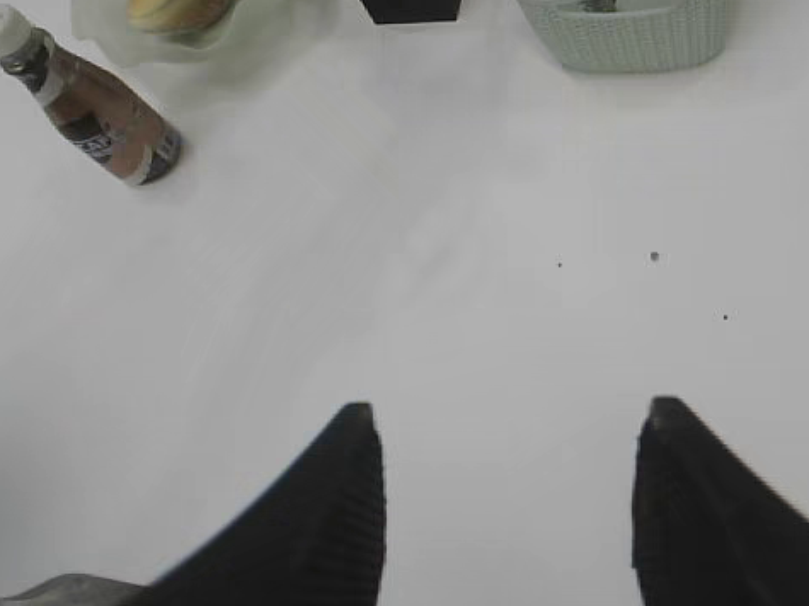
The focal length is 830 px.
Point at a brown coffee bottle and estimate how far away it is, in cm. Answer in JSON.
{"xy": [96, 111], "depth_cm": 59.3}
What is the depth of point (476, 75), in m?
0.62
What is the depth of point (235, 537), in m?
0.08
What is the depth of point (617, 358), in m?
0.50
